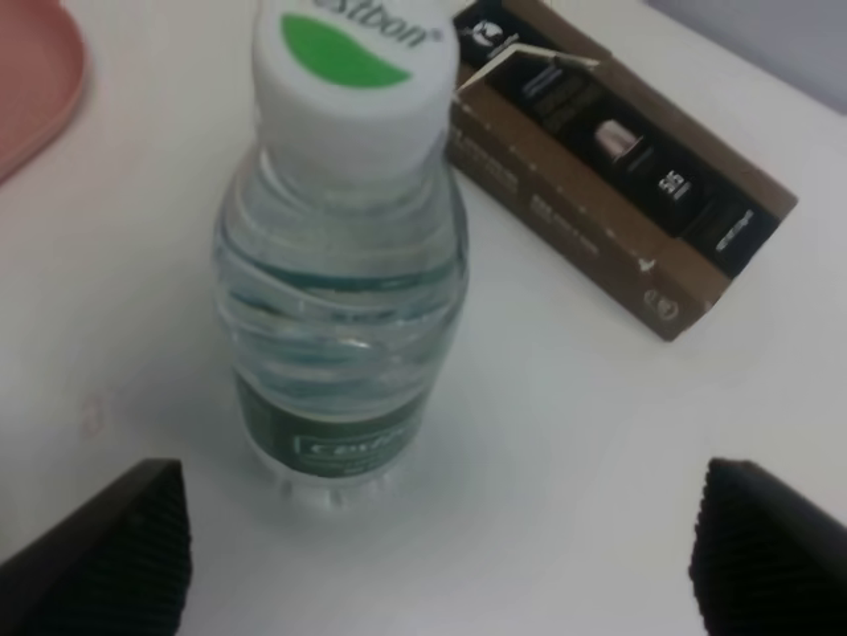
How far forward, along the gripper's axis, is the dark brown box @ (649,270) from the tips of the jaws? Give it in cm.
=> Close to 17.4 cm.
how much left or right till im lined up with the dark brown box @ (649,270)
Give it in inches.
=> 3.1 in right, roughly.
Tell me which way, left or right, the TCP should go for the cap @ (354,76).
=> Hmm, left.
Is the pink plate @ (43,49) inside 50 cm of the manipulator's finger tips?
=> Yep.
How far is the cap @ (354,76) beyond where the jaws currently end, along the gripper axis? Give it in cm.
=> Close to 2.7 cm.
